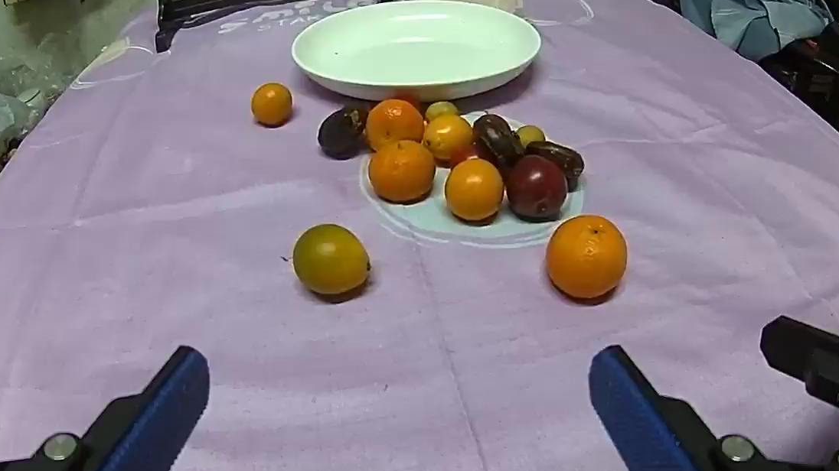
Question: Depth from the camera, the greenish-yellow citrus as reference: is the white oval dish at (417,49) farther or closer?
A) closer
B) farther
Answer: B

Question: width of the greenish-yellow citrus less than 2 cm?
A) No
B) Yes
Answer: A

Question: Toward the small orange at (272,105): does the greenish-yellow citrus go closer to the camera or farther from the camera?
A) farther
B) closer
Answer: A

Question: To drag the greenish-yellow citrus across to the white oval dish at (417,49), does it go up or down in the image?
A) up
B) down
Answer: A

